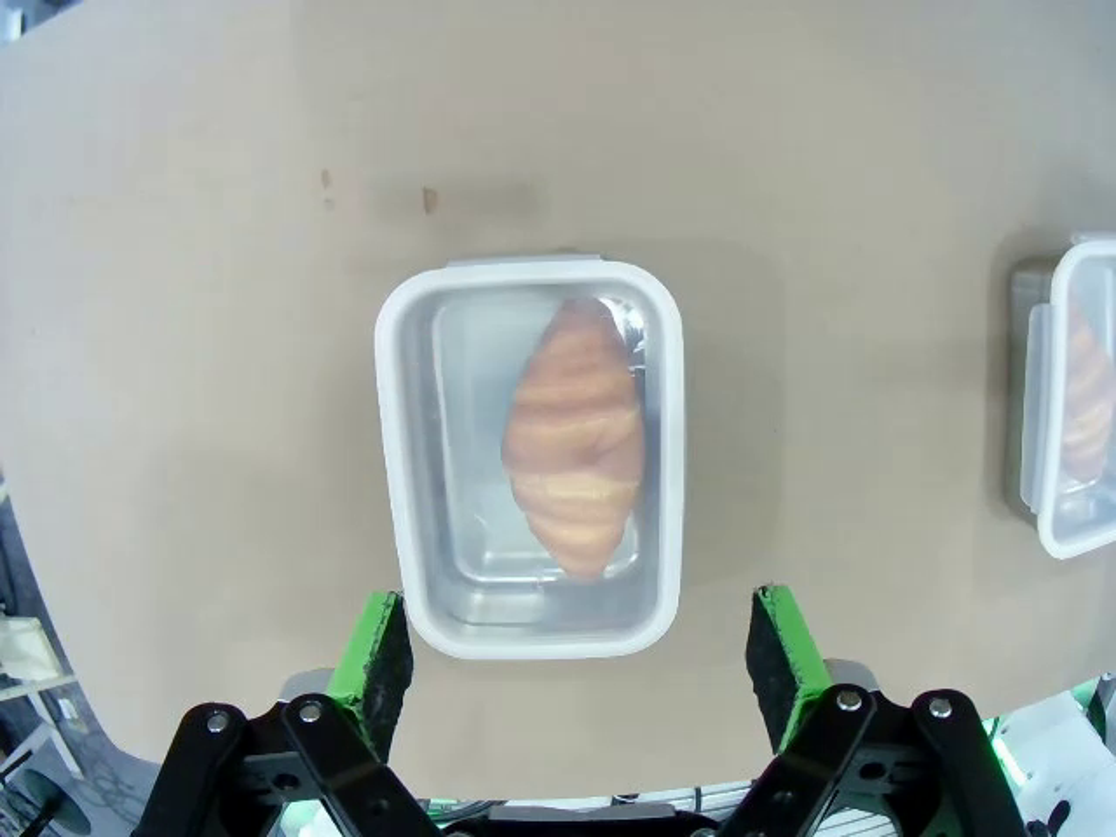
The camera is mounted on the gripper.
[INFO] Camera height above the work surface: 0.325 meters
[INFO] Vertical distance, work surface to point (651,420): 0.036 meters
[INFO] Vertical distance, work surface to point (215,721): 0.254 meters
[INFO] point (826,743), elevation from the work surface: 0.258 meters
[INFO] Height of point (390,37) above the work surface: 0.000 meters
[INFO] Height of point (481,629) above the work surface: 0.051 meters
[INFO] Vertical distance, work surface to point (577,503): 0.046 meters
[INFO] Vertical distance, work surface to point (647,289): 0.058 meters
